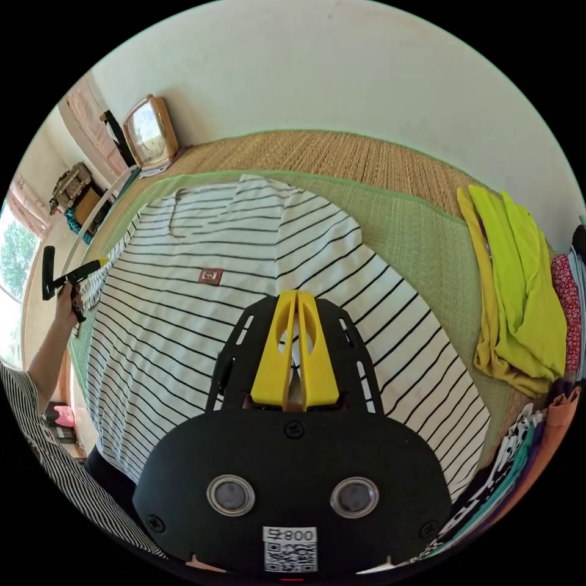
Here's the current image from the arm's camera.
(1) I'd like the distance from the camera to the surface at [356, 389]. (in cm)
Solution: The surface at [356, 389] sits about 6.2cm away.
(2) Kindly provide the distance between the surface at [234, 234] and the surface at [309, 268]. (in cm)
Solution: My estimate is 14.1cm.
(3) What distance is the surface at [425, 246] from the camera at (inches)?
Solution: Approximately 8.4in.
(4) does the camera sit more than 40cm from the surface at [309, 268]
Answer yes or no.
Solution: no
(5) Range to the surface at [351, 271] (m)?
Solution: Somewhere near 0.213m.
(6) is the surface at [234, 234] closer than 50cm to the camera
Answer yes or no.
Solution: yes
